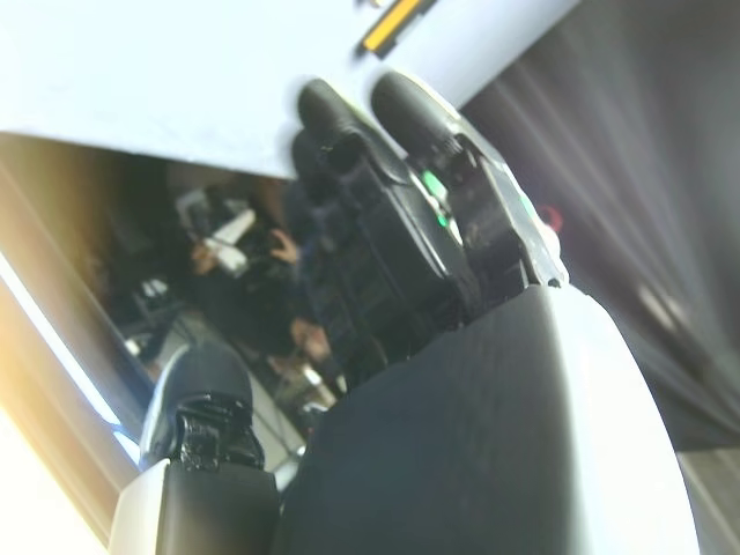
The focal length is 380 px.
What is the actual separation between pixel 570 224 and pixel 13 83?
3.280 feet

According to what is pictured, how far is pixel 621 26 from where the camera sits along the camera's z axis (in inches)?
30.74

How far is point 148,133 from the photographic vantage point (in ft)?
0.939

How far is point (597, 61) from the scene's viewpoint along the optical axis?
0.821 metres

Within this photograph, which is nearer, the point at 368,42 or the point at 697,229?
the point at 368,42

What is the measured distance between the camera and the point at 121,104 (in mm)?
252

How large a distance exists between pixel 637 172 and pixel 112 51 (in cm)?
98.0

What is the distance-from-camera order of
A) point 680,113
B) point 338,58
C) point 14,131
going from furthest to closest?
point 680,113, point 338,58, point 14,131

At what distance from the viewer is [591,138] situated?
34.58 inches

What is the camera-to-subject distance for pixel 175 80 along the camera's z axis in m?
0.263

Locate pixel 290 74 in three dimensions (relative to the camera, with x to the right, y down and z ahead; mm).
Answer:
(-92, -193, 332)

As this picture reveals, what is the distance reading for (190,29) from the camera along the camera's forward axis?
0.240 metres

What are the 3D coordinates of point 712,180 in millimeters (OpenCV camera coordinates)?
(688, -249, 815)

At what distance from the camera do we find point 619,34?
788 millimetres

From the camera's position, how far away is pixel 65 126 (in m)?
0.238

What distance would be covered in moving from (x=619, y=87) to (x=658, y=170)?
0.204m

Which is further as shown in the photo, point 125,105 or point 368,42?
point 368,42

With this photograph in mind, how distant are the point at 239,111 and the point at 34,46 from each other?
0.153 m

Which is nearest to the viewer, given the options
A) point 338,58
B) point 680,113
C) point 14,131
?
point 14,131

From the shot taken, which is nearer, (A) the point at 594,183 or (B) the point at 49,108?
(B) the point at 49,108

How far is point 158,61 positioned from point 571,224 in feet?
3.053

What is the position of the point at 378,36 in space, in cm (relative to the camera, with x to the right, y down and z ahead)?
(-1.6, -24.6, 36.1)

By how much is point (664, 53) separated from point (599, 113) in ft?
0.510
